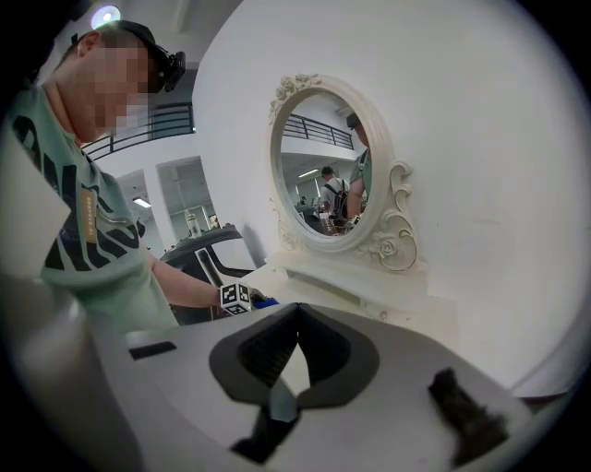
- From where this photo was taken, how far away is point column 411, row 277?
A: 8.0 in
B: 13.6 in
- B: 13.6 in
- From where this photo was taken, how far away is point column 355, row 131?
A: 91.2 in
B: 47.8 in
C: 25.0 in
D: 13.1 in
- D: 13.1 in
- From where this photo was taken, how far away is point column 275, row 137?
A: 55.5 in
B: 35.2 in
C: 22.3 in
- C: 22.3 in
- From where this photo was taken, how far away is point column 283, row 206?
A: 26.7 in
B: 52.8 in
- A: 26.7 in
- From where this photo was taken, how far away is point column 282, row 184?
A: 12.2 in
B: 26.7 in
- B: 26.7 in
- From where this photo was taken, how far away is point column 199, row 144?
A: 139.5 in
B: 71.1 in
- B: 71.1 in
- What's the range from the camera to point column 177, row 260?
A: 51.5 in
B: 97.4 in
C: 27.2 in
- C: 27.2 in
